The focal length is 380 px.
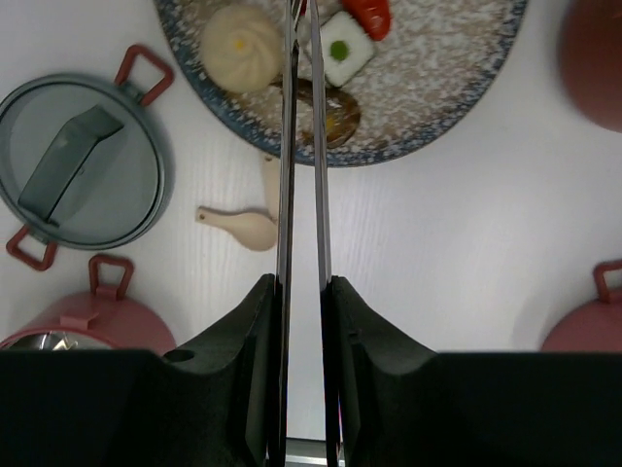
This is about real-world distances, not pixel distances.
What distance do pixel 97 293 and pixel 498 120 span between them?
39.0 cm

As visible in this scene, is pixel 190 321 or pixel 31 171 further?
pixel 190 321

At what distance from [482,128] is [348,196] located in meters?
0.128

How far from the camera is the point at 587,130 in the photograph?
1.073 ft

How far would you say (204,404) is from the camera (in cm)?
4.9

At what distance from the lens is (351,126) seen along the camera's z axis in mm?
305

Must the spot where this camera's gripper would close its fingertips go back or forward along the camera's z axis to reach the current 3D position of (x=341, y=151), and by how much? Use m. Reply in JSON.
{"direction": "forward", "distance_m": 0.162}

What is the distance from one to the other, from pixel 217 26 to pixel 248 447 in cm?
27.3

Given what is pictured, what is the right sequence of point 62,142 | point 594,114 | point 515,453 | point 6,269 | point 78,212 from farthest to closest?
point 6,269 → point 78,212 → point 594,114 → point 62,142 → point 515,453

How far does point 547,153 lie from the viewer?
0.332 metres

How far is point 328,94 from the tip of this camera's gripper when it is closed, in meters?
0.197

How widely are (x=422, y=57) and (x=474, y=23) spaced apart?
0.046 metres

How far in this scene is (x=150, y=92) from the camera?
30.1 centimetres

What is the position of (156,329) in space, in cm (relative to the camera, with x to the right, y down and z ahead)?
(-14.6, 8.7, 35.4)

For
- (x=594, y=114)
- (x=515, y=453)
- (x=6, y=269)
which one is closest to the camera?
(x=515, y=453)

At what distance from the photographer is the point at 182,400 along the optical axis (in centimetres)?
4.3

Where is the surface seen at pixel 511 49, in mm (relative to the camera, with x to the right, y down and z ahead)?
(153, -144, 287)

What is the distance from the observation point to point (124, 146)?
30.6 cm

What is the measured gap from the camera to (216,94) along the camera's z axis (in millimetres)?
294

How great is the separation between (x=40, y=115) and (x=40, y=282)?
0.153 metres

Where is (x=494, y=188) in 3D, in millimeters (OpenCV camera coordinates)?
(164, -44, 340)

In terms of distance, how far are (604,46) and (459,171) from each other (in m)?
0.127

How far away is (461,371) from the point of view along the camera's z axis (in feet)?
0.108

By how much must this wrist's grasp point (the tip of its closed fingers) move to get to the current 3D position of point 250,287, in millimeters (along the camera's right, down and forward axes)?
(-57, 28, 210)

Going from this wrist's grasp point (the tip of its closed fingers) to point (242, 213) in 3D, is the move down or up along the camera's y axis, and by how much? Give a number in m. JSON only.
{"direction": "up", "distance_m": 0.040}

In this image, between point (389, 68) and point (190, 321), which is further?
point (190, 321)
